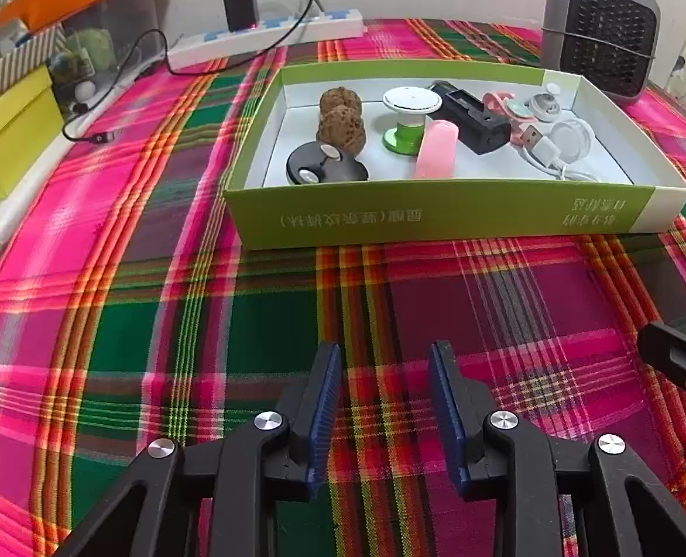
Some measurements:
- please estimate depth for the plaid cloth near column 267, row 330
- 14.1 centimeters
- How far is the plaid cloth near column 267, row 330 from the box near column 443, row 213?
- 8.6 centimeters
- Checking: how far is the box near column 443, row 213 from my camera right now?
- 14.4 centimeters
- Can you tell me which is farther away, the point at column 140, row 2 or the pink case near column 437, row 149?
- the point at column 140, row 2
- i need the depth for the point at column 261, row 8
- 46.6 centimeters
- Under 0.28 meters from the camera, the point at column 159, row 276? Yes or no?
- yes
